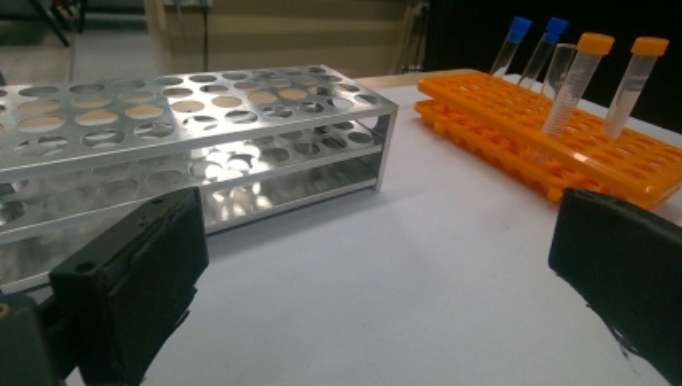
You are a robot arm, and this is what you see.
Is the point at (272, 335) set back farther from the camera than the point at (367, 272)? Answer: No.
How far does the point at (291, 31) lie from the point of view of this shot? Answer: 159.5 cm.
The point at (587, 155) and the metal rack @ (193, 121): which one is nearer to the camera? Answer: The metal rack @ (193, 121).
